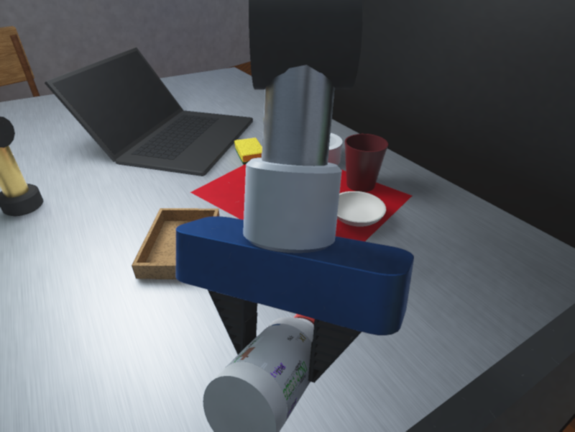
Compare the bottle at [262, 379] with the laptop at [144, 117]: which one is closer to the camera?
the bottle
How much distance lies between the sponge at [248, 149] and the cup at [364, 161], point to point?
29 centimetres
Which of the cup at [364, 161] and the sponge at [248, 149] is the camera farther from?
the sponge
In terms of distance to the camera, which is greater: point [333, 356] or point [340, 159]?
point [340, 159]
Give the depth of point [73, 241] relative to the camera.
65 centimetres
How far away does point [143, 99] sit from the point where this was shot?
101 centimetres
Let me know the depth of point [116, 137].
90 centimetres
